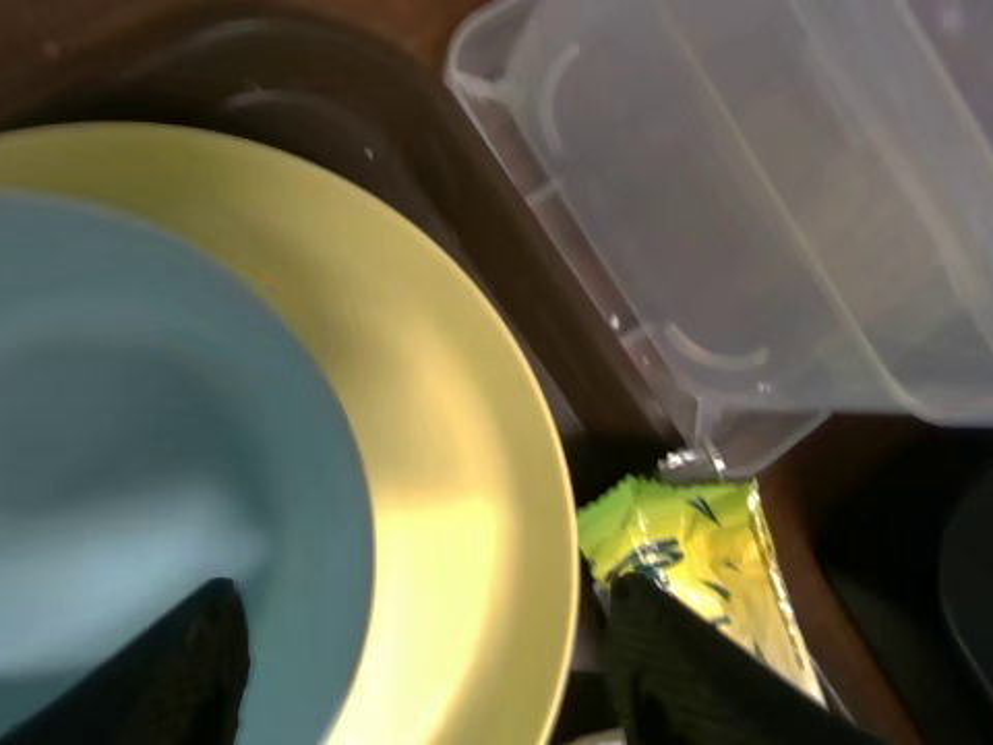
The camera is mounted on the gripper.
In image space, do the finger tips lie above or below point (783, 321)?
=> The finger tips appear below point (783, 321) in the frame.
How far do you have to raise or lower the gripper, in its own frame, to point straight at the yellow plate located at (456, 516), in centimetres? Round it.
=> Go 3 centimetres down.
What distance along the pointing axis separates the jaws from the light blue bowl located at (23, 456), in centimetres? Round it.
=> The light blue bowl located at (23, 456): 5 centimetres.
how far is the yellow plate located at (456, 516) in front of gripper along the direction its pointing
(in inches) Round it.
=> Something like 2 inches.
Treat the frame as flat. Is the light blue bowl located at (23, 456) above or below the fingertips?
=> The light blue bowl located at (23, 456) appears above the fingertips in the frame.
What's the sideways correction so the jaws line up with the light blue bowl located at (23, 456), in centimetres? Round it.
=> Close to 8 centimetres to the left.
